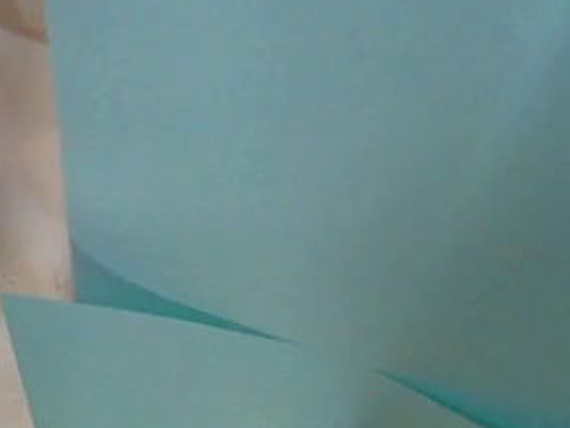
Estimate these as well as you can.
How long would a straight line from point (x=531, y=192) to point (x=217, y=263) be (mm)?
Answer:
approximately 46 millimetres
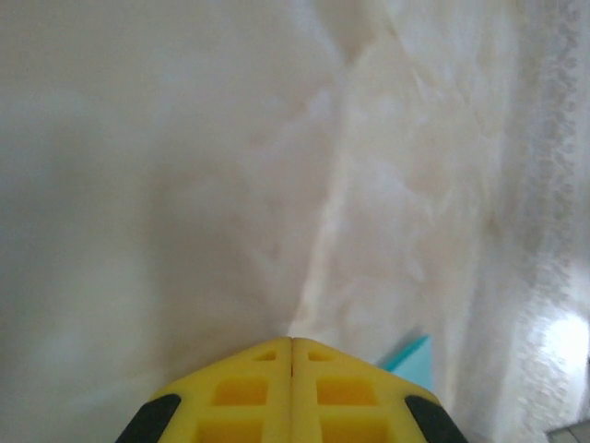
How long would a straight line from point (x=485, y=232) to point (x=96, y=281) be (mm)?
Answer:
approximately 194 millimetres
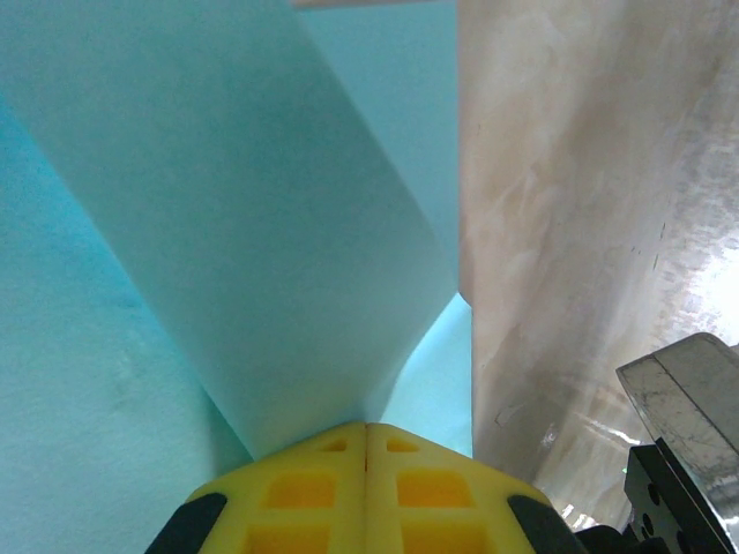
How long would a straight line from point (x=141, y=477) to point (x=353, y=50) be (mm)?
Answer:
approximately 71 millimetres
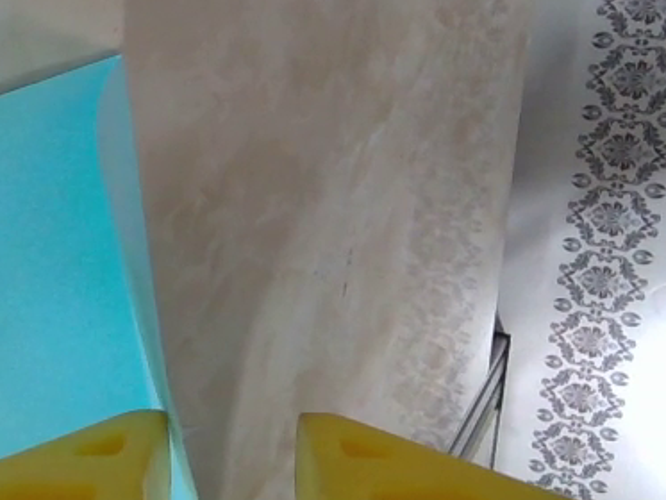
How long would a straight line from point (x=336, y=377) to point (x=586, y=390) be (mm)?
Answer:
approximately 456 millimetres
